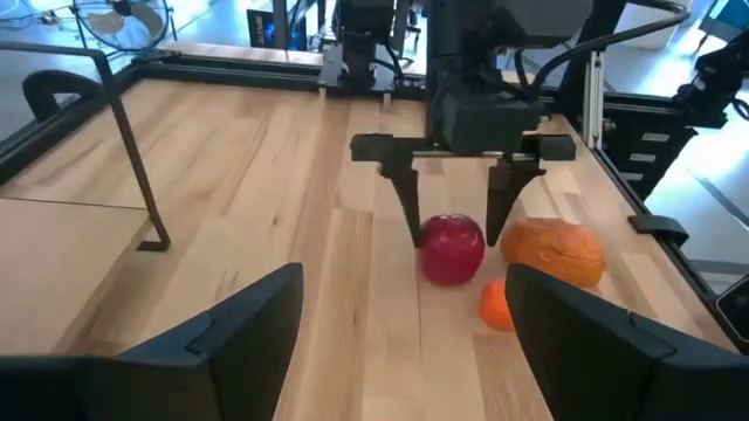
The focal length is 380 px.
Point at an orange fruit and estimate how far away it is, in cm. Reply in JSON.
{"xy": [495, 316], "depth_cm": 31.5}
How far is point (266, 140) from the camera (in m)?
0.53
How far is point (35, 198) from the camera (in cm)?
40.3
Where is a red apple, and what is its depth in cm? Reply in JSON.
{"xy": [451, 252], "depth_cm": 33.2}
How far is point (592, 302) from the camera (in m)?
0.08
